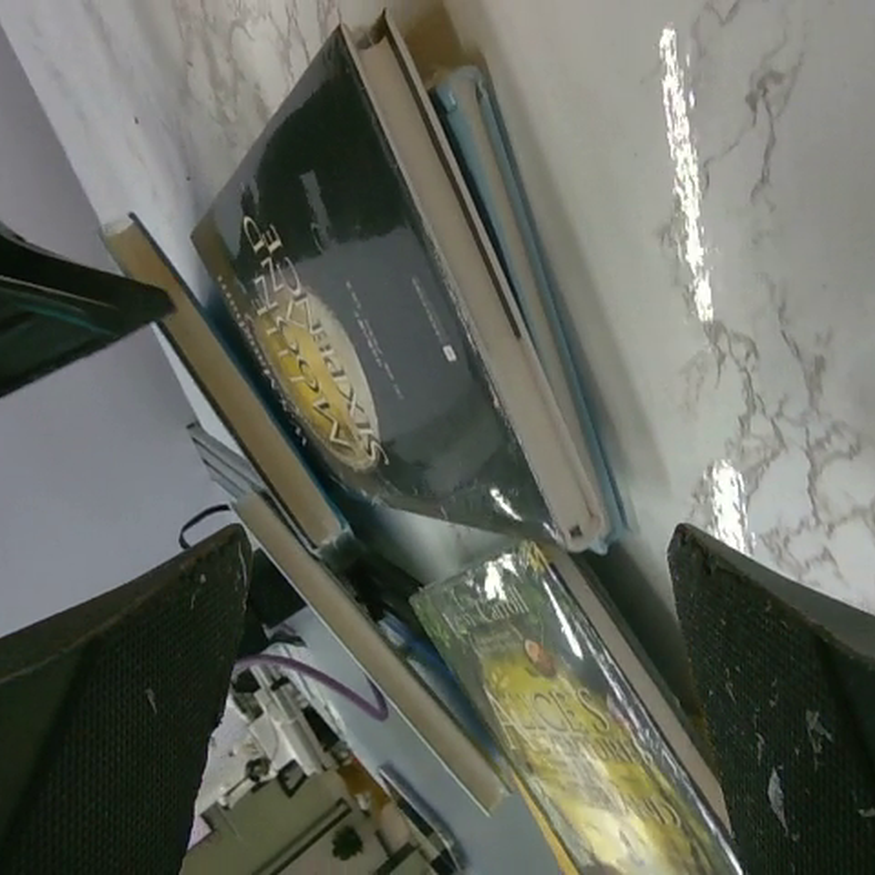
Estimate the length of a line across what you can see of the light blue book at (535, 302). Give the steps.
True size ≈ 14.7 cm
Edges: (453, 72), (619, 536)
Size in the image = √((619 - 453)² + (536 - 72)²) = 493 px
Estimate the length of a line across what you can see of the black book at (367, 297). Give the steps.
True size ≈ 14.5 cm
Edges: (282, 105), (468, 523)
Size in the image = √((468 - 282)² + (523 - 105)²) = 458 px
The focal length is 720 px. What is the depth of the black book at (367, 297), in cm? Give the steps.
Depth = focal length · true size / size in the image = 720 · 14.5 / 458 = 22.8 cm
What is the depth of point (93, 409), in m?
0.764
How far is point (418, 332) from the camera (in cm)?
21.0
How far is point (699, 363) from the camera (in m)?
0.179
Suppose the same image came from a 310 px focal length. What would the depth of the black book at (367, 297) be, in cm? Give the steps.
Depth = focal length · true size / size in the image = 310 · 14.5 / 458 = 9.8 cm
